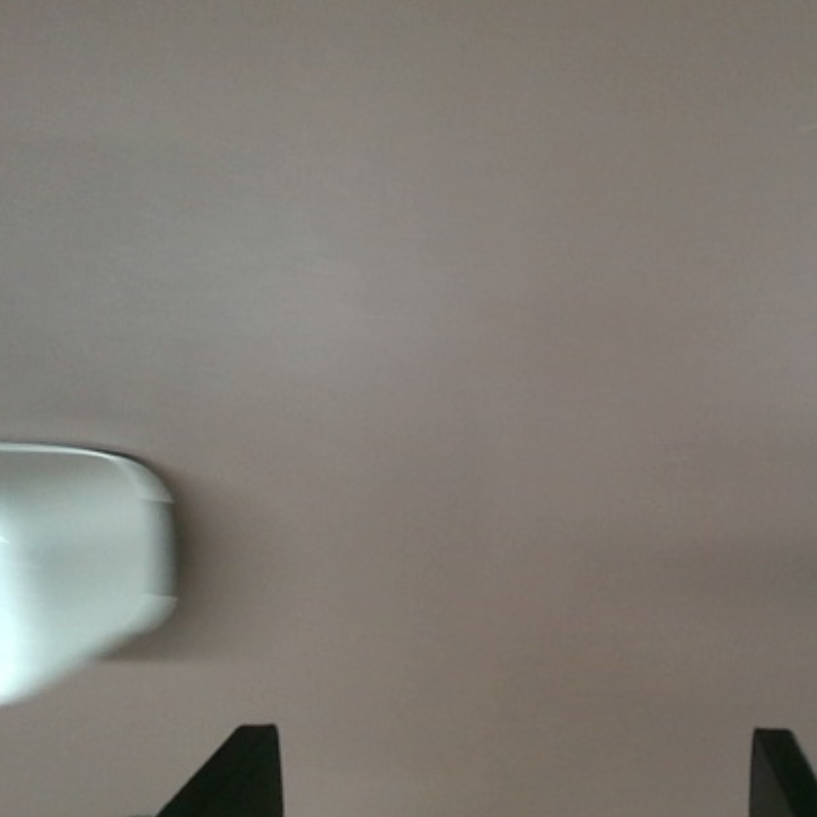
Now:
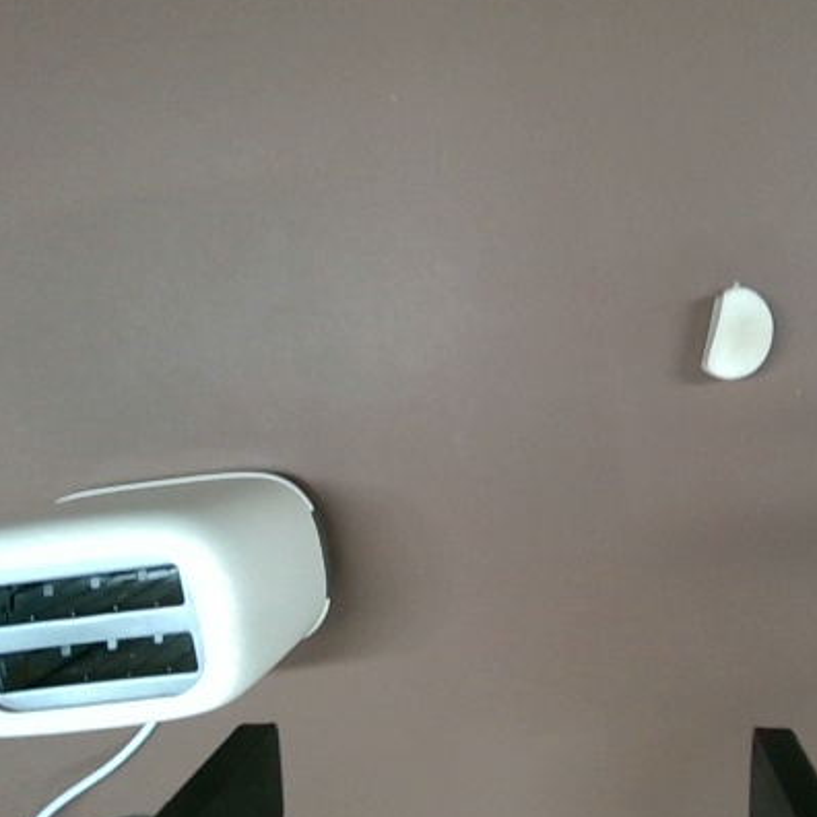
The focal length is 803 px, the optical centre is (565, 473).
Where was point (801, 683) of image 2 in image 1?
[636, 750]
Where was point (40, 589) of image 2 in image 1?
out of view
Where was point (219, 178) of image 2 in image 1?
[106, 136]
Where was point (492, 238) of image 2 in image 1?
[385, 248]
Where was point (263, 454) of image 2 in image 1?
[113, 433]
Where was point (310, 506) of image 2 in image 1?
[148, 495]
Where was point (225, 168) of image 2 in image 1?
[115, 126]
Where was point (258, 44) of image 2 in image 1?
[168, 2]
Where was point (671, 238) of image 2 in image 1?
[569, 279]
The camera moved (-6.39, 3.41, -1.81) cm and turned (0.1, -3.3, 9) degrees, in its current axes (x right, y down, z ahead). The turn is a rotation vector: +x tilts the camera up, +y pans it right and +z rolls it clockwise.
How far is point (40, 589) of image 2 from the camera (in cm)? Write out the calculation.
In image 1: out of view, so can't triangulate
Depth ≈ 48.8 cm
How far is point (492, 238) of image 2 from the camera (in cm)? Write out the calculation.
In image 1: (385, 248)
Lens distortion: small
Without the rotation = (385, 248) rotated by (-0.1, 3.3, -9) degrees = (401, 279)
Disparity in x = 401 − 492 = -91 px
Pixels from centre = 401 − 565 = -164 px
Depth = (focal length × move right − pixels from centre × move ahead) / disparity = (803 × (-6.39) − (-164) × (-1.81)) / (-91) = (-5131.17 − 296.84) / (-91) = -5428.01 / (-91) = 59.6 cm
